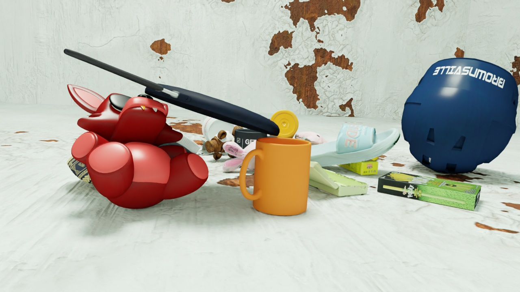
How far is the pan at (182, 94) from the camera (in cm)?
46.6
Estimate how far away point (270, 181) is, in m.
0.476
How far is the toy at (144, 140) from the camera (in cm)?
50.9
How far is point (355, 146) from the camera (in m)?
0.958
